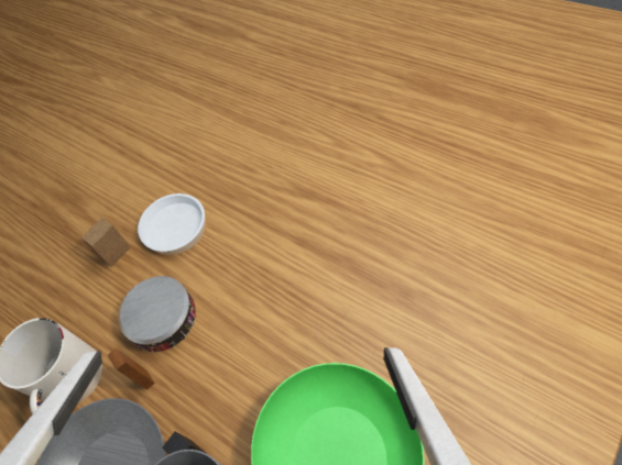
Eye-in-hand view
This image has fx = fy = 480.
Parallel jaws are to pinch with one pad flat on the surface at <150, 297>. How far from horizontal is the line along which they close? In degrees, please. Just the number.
90
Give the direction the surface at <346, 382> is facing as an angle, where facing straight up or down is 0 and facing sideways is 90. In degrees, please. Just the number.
56
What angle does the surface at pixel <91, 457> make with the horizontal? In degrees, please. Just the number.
0
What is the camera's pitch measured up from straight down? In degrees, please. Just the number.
33
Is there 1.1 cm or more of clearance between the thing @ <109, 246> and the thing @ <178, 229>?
yes
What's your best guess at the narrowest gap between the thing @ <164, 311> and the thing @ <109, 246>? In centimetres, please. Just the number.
7.1
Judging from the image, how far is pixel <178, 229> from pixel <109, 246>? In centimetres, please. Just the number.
9.1
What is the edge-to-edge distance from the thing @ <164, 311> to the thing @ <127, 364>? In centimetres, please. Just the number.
2.0
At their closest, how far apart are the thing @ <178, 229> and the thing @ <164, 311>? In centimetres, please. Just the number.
4.2
